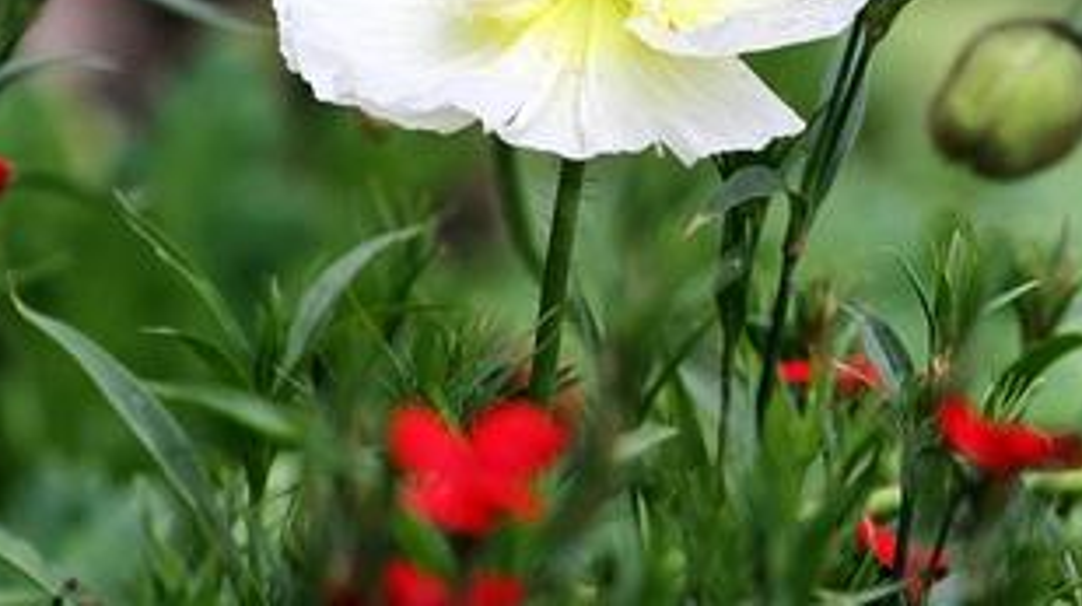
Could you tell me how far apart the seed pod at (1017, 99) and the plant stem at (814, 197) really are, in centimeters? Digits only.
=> 12.6
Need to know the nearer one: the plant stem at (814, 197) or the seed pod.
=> plant stem
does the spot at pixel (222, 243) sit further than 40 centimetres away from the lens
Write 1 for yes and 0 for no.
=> 1
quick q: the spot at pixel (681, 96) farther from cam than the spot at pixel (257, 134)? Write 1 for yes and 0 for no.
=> 0
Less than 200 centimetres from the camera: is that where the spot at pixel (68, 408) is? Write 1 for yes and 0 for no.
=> 1
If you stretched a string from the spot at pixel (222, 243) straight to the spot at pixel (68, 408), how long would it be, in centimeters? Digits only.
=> 4.7
